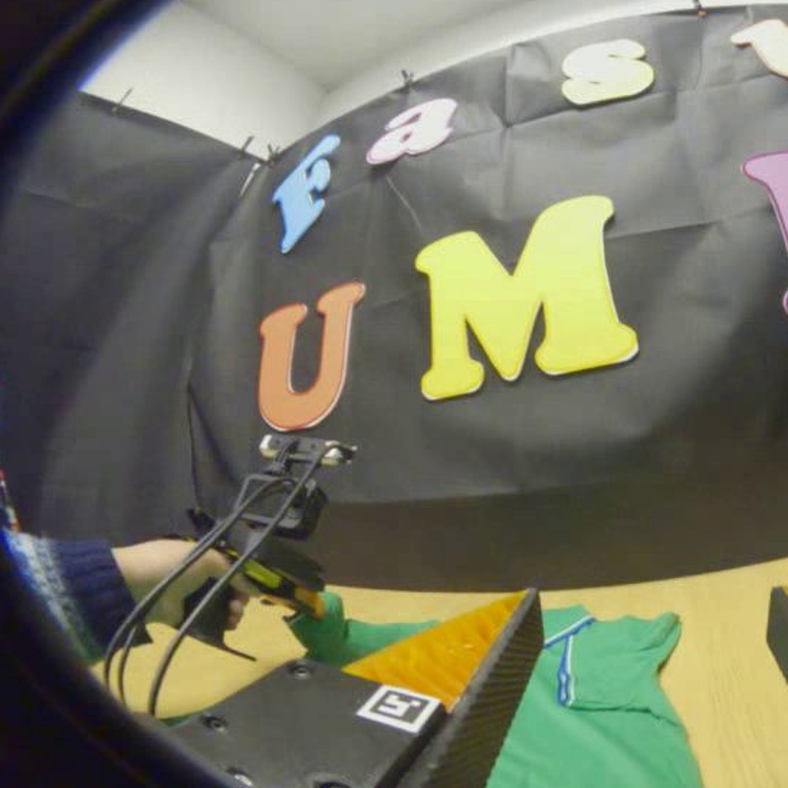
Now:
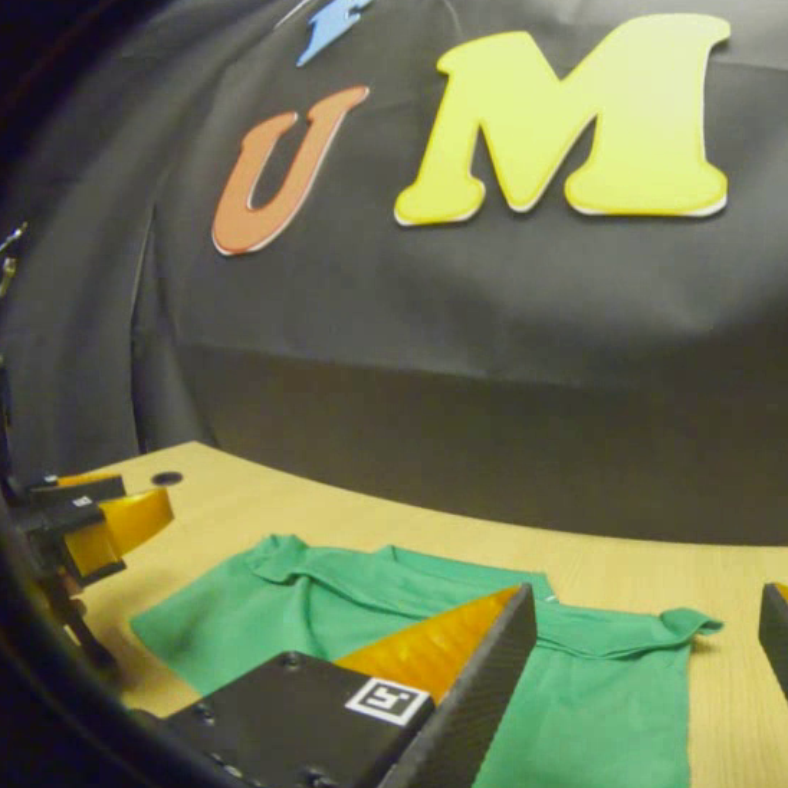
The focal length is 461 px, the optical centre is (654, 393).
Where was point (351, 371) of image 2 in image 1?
[419, 504]
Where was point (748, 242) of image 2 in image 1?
[657, 369]
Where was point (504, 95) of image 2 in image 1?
[475, 292]
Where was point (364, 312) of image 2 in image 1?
[419, 462]
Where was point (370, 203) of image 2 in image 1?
[398, 383]
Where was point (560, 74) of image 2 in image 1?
[508, 270]
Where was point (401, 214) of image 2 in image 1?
[428, 393]
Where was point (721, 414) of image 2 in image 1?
[673, 484]
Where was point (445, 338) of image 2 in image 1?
[482, 471]
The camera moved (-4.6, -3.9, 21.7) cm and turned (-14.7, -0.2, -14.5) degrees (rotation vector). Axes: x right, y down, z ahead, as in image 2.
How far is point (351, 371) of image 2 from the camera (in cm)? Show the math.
In image 1: (419, 504)
Lens distortion: too large to triangulate
Estimated depth: about 41.6 cm
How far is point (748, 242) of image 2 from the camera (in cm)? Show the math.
In image 1: (657, 369)
Lens distortion: too large to triangulate
Estimated depth: about 37.5 cm
